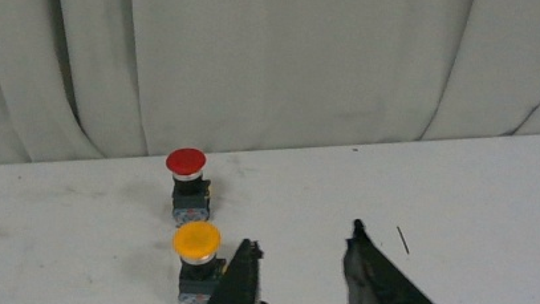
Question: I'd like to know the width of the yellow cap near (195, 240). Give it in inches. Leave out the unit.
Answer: 1.4

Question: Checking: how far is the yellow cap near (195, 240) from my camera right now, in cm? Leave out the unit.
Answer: 41.0

